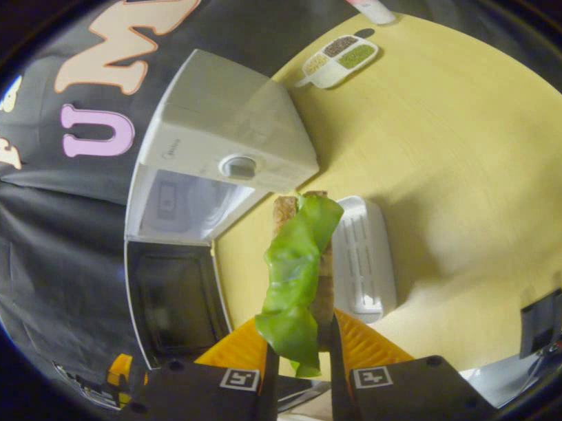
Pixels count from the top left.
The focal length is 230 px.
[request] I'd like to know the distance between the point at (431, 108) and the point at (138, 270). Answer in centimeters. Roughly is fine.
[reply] 64 centimeters
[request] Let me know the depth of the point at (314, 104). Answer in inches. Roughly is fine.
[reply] 15 inches
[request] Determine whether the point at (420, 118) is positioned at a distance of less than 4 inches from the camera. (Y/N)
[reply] N
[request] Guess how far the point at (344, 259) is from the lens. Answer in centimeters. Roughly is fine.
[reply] 27 centimeters
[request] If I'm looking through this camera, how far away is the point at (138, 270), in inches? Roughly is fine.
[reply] 16 inches
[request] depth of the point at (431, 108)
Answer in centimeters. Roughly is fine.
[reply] 20 centimeters
